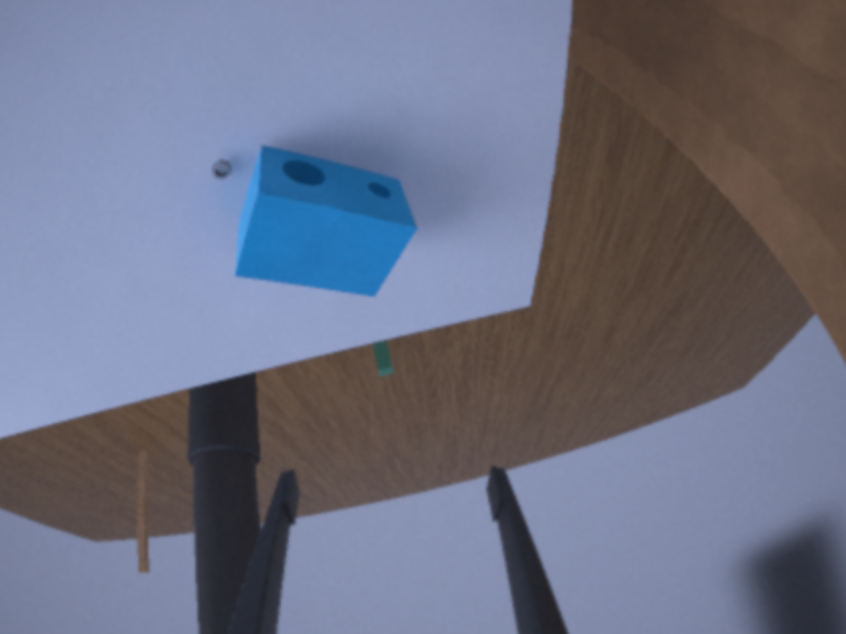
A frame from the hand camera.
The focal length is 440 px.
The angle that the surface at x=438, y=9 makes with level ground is 0°.
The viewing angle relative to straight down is 54°.
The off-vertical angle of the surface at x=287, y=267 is 90°.
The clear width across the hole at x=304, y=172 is 2.3 cm.
